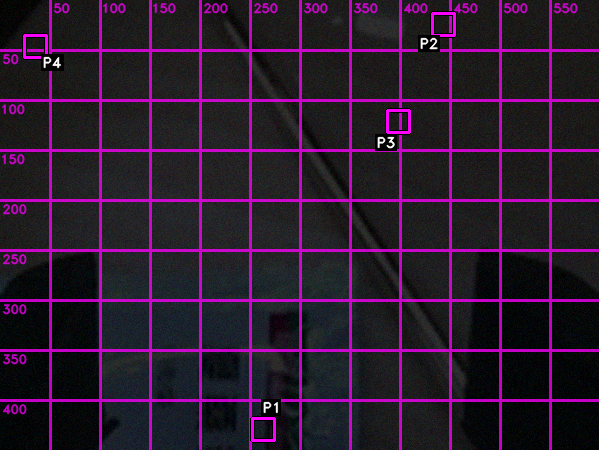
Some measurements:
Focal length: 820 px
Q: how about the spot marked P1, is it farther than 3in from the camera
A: yes
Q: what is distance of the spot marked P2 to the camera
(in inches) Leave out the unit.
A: 7.9
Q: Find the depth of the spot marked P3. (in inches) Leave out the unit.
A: 7.3
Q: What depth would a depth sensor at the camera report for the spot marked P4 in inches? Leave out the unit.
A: 7.8
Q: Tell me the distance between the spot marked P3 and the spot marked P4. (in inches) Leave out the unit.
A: 3.6
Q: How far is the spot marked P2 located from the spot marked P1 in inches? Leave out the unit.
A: 4.3
